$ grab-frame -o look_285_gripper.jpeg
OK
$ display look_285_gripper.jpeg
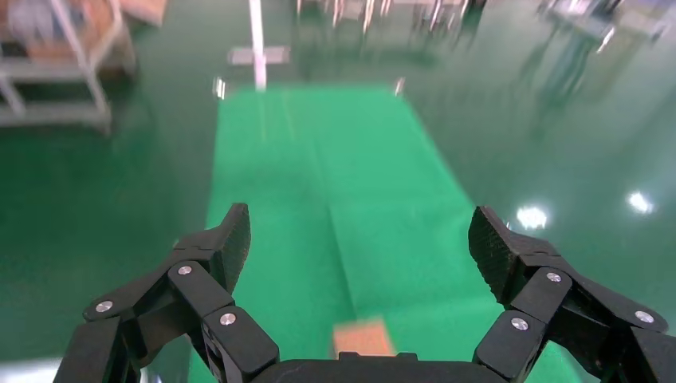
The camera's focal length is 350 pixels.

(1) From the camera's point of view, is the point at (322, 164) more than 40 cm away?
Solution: yes
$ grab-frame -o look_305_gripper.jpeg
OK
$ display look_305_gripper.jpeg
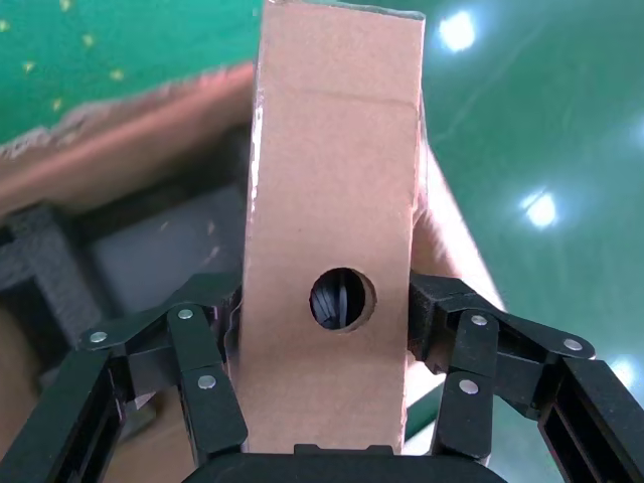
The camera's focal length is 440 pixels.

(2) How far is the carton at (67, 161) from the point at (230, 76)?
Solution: approximately 15.5 cm
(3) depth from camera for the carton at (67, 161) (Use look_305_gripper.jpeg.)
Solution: approximately 35.8 cm
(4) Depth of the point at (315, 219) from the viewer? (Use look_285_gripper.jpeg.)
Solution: approximately 70.0 cm
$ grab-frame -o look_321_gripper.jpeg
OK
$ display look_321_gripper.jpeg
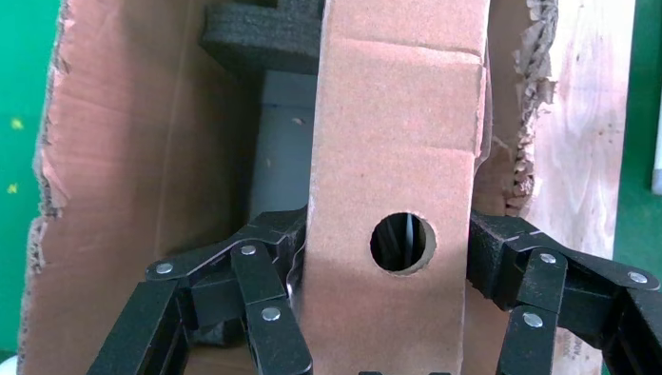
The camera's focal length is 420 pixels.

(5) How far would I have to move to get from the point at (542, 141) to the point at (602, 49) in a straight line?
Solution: approximately 12.1 cm
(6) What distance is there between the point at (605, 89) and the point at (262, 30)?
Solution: approximately 37.3 cm
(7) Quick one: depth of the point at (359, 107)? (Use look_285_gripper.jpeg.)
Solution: approximately 96.3 cm
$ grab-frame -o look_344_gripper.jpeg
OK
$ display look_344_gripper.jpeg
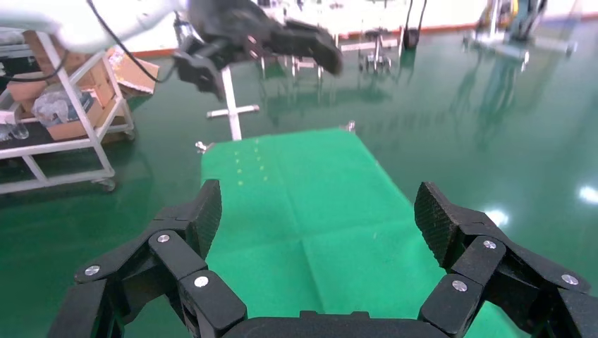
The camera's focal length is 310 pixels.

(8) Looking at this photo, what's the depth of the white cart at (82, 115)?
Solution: approximately 151.2 cm
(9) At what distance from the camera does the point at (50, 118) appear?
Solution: approximately 152.2 cm
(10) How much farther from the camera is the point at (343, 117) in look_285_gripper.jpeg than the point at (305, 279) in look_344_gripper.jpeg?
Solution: 25.3 cm
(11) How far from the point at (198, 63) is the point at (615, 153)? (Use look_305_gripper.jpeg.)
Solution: approximately 66.9 cm
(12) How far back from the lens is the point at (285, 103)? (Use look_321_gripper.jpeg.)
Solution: approximately 47.2 cm
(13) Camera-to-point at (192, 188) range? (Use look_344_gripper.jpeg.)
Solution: approximately 172.5 cm
